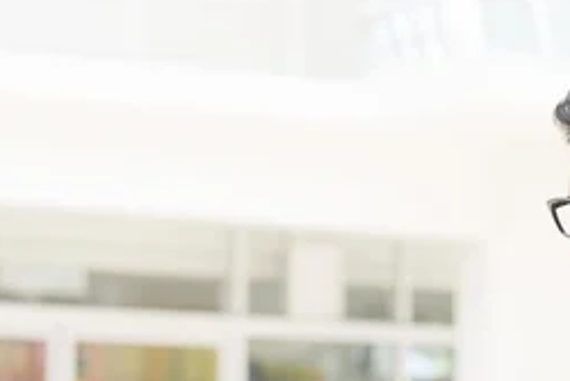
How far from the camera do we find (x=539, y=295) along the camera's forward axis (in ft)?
61.6

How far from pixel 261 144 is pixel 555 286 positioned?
197 centimetres

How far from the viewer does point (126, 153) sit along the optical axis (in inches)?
688

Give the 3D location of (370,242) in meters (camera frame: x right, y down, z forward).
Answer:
(0.49, 0.30, 19.43)

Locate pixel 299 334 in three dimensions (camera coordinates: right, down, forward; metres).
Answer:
(0.08, 0.81, 19.26)

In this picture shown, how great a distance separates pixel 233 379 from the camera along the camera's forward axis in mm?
18926

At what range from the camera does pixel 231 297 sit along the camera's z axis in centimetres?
1900

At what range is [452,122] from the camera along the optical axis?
18.4m

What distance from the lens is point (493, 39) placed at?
17.7 m

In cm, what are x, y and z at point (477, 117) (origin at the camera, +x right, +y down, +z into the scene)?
(103, -39, 1826)

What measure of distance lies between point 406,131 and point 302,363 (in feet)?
5.39

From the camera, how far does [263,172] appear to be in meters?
18.0

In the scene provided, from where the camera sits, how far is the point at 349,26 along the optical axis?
1778 cm

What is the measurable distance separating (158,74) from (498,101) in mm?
1909

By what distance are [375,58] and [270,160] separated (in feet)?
2.57

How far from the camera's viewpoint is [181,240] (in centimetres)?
1879

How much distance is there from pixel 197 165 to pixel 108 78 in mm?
981

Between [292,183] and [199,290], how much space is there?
3.94 ft
